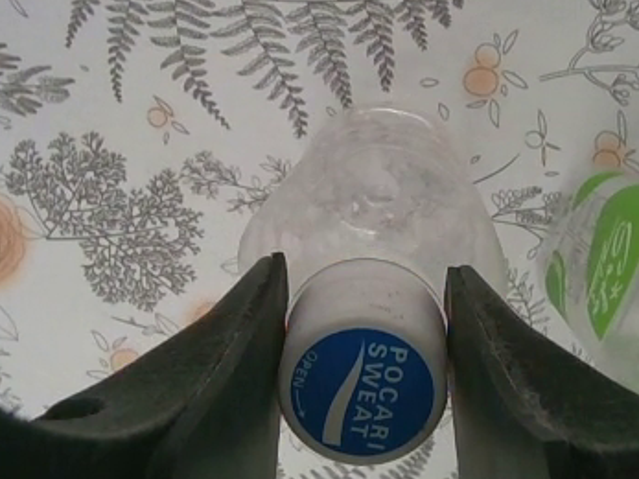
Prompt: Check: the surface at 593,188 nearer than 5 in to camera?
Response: no

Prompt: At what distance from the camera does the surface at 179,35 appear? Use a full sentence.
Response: From where the picture was taken, the surface at 179,35 is about 10.9 in away.

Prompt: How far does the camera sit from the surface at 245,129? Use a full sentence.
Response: The distance from the camera to the surface at 245,129 is 11.1 in.

